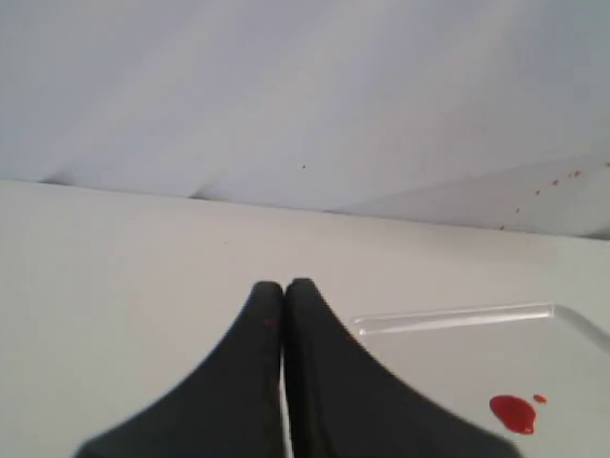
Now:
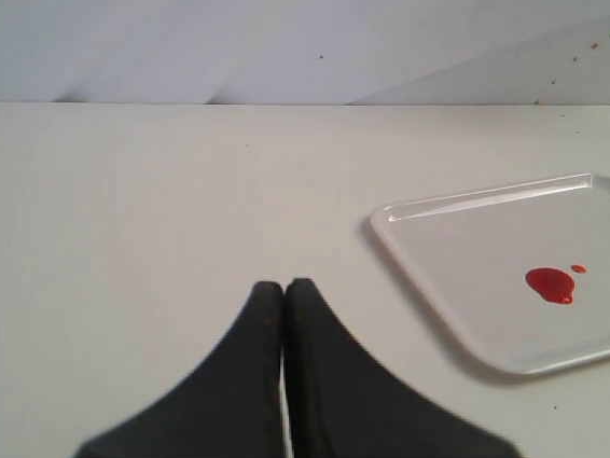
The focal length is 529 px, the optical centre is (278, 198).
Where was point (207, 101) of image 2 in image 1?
[191, 195]
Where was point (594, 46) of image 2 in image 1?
[554, 183]
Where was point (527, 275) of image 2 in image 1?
[491, 401]
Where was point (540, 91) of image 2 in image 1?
[505, 217]
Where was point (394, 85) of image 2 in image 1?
[371, 198]
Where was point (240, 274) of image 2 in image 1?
hidden
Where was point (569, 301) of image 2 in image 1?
[530, 431]
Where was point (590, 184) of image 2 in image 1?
[551, 314]
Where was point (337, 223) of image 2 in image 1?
hidden
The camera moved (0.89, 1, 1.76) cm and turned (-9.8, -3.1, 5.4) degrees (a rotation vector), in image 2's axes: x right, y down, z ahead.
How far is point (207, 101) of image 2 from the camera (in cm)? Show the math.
Match in image 1: (191, 195)
Lens distortion: small
Without the rotation = (191, 195) rotated by (9.8, 3.1, -5.4) degrees = (215, 111)
Disparity in y = 111 - 101 = 10 px
Pixels from centre = 111 - 198 = -87 px
Depth = (focal length * move down - pixels from centre * move ahead) / disparity = (529 * 1 - (-87) * 1.76) / 10 = (529 - (-153.12)) / 10 = 682.12 / 10 = 68.2 cm
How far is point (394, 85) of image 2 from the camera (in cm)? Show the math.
Match in image 1: (371, 198)
Lens distortion: small
Without the rotation = (371, 198) rotated by (9.8, 3.1, -5.4) degrees = (398, 96)
Disparity in y = 96 - 85 = 11 px
Pixels from centre = 96 - 198 = -102 px
Depth = (focal length * move down - pixels from centre * move ahead) / disparity = (529 * 1 - (-102) * 1.76) / 11 = (529 - (-179.52)) / 11 = 708.52 / 11 = 64.4 cm
